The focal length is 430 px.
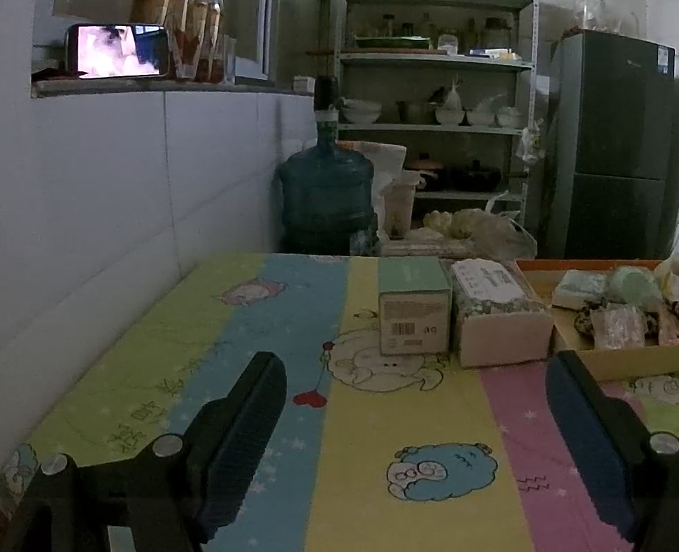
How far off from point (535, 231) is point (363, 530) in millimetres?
2357

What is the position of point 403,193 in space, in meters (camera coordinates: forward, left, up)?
(1.579, -0.239, 0.309)

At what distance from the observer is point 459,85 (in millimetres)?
2072

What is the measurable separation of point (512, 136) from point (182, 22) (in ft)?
6.623

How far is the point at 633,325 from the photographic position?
13.18 inches

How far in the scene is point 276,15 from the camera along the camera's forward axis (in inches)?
47.49

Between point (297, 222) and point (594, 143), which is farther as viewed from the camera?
point (594, 143)

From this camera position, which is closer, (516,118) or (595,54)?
(595,54)

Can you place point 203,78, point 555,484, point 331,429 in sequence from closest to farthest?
point 555,484 → point 331,429 → point 203,78

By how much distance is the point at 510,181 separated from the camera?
2.115m

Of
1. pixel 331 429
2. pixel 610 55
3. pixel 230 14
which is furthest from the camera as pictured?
pixel 610 55

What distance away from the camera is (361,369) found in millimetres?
376

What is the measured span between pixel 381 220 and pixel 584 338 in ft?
3.901

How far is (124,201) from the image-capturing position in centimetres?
46.8

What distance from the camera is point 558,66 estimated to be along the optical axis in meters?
1.881

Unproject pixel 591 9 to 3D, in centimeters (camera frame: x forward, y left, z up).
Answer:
(170.2, -131.5, 145.6)

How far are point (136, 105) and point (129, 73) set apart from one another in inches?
1.67

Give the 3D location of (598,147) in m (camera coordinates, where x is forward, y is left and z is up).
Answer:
(1.715, -1.226, 0.608)

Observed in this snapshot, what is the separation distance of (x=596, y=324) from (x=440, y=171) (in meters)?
1.866

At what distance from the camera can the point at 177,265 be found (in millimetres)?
612

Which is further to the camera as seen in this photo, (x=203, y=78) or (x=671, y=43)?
(x=671, y=43)

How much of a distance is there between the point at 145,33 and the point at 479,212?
1.185m

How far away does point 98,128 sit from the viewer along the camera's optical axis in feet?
1.302
